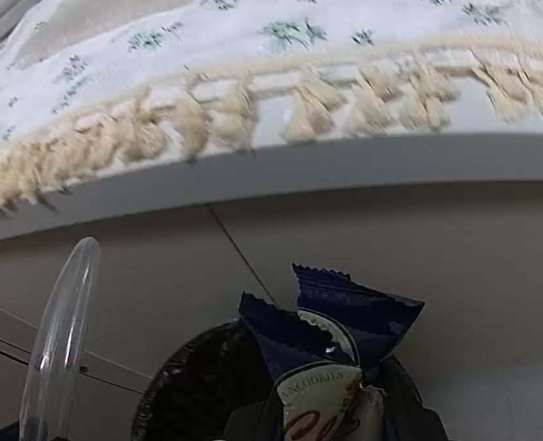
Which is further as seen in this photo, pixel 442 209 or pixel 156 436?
pixel 156 436

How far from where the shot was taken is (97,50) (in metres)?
0.300

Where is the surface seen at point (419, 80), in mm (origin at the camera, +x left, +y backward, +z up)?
(-69, -178, 71)

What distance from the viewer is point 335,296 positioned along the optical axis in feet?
0.354

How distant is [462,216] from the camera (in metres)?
0.249

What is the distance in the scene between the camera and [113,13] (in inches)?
13.67

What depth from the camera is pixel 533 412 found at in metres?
0.712

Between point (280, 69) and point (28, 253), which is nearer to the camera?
point (280, 69)

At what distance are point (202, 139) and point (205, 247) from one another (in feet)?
0.448

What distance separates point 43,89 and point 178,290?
236 mm

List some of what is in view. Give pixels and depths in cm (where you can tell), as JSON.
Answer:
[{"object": "dark blue cookie wrapper", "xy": [332, 439], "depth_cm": 8.2}, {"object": "clear case", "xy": [60, 335]}, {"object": "bin", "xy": [179, 374], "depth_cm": 36.6}]

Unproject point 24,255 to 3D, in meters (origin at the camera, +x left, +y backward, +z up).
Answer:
(0.244, -0.337, -0.024)

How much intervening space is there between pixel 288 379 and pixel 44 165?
216 mm

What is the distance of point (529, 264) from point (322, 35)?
0.823ft

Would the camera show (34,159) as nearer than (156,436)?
Yes

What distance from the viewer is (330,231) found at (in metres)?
0.282

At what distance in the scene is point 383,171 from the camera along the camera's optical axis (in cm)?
19.4

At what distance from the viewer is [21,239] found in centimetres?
31.2
